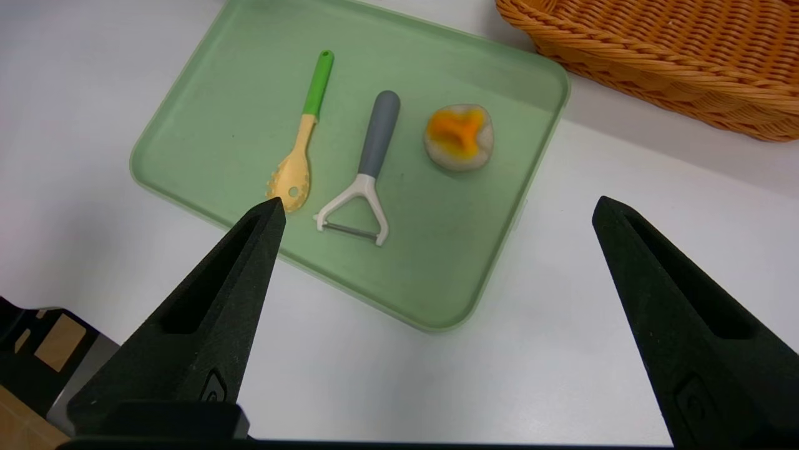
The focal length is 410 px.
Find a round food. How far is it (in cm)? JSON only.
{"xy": [459, 133], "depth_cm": 32.9}
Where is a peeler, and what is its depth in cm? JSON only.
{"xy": [387, 102], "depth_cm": 37.2}
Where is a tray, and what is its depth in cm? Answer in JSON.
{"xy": [215, 142], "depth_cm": 41.7}
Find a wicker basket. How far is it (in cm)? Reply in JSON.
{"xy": [736, 36], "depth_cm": 34.8}
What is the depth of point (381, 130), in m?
0.369
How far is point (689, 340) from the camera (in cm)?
7.5
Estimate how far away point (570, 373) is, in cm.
31.1
